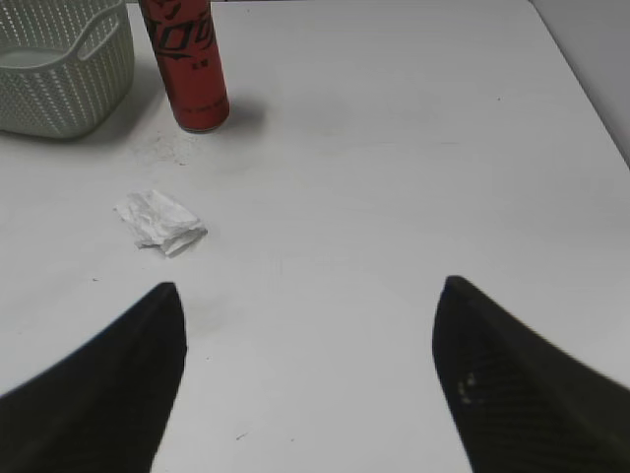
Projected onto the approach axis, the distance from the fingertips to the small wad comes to 24.8 cm.
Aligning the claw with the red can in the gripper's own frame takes 9.6 cm left and 2.3 cm up.
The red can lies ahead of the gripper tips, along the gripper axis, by 32.2 cm.
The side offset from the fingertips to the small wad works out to 11.5 cm left.
